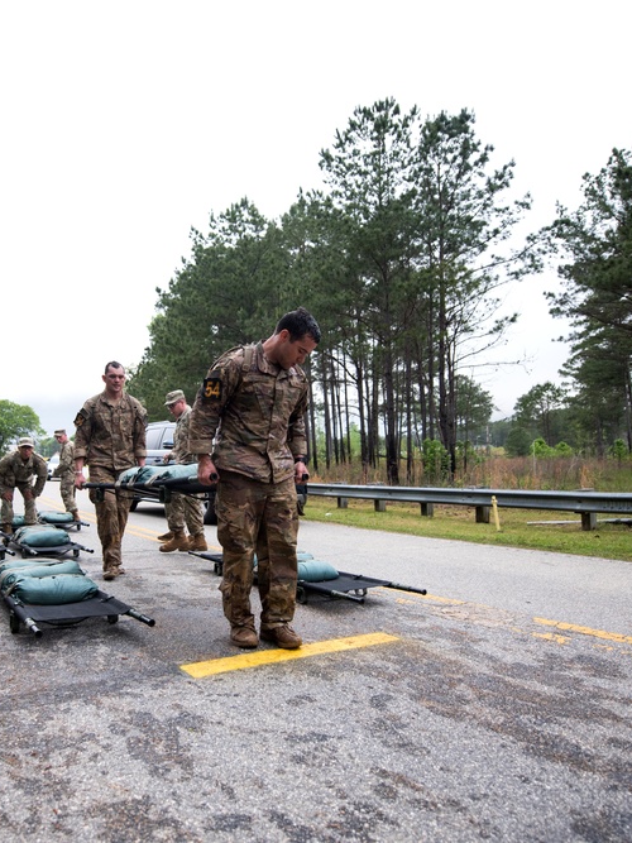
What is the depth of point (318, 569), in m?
5.227
